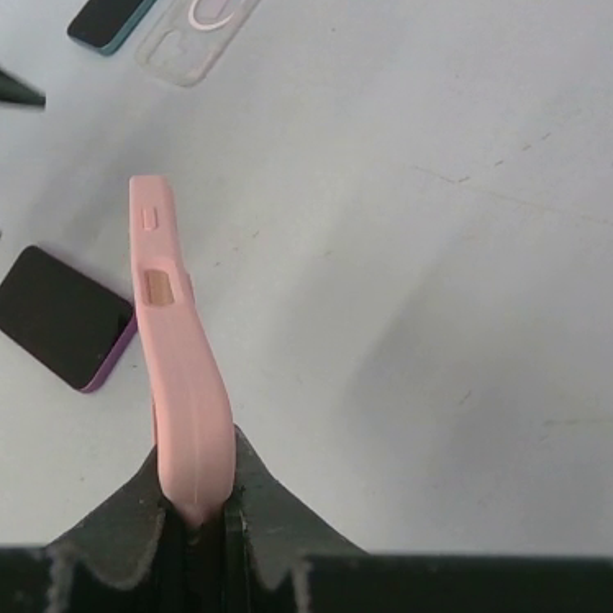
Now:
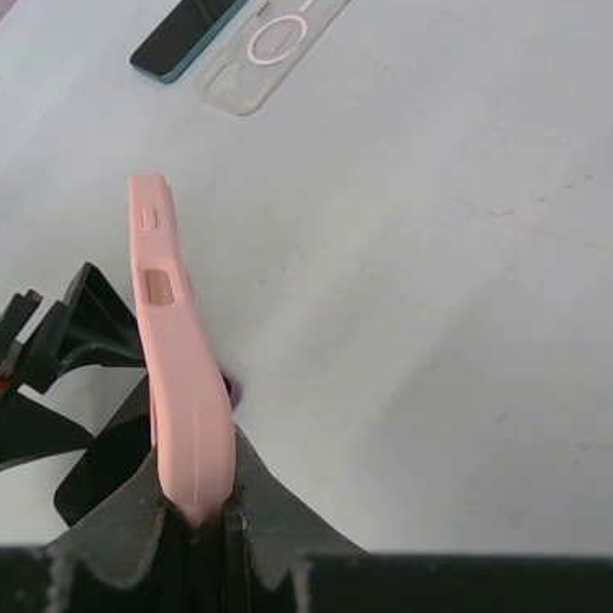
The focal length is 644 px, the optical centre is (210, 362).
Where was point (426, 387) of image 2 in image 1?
[388, 368]
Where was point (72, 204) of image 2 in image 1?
[17, 189]
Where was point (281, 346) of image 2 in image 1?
[238, 331]
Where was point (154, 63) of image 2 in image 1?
[93, 33]
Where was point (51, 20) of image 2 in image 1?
out of view
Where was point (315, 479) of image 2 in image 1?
[279, 469]
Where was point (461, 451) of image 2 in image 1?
[426, 433]
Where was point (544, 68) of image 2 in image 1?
[496, 20]
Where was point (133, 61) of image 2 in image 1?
[70, 32]
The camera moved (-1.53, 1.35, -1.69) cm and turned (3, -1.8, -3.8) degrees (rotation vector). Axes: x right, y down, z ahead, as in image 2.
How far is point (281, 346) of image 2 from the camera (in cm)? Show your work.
Match in image 1: (238, 331)
Lens distortion: small
Corrected for the turn = (238, 331) rotated by (-3, 1.8, 3.8) degrees = (259, 367)
Disparity in x = 259 - 281 = -22 px
Pixels from centre = 259 - 210 = 49 px
Depth = (focal length · move right - pixels from centre · move ahead) / disparity = (644 · (-1.53) - 49 · (-1.69)) / (-22) = (-985.32 - (-82.81)) / (-22) = -902.51 / (-22) = 41.0 cm
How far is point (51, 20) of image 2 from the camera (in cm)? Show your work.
Match in image 1: out of view, so can't triangulate
Estimated depth ≈ 76.3 cm
